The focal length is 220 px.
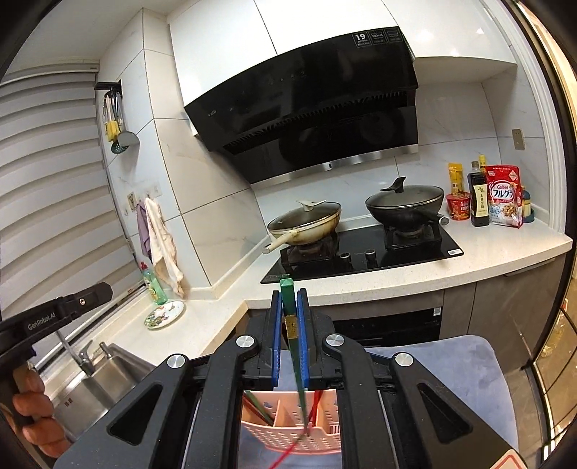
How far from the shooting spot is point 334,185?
43.58 inches

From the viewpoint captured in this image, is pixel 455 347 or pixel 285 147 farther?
pixel 285 147

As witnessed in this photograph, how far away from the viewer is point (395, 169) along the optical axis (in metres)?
0.97

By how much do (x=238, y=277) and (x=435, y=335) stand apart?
0.84m

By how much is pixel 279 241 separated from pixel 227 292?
1.133 ft

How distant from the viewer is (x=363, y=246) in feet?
2.89

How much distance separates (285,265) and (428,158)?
0.87 m

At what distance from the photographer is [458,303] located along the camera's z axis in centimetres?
54.5

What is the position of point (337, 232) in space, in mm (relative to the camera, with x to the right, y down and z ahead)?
(244, -51, 1134)

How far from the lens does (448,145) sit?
2.714 ft

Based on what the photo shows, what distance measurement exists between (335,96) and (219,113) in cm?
45.1

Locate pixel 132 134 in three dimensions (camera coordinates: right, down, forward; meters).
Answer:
(-0.633, -0.434, 0.655)

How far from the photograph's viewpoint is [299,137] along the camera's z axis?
0.92 metres

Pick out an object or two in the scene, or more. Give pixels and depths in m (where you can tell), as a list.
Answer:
- green chopstick (289, 324)
- cereal bag (503, 196)
- pink utensil basket (288, 429): 0.218 m

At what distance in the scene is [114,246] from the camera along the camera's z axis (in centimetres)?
84.0

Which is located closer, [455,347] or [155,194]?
[455,347]

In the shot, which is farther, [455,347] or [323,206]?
[323,206]

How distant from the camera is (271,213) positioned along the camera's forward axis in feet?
4.18
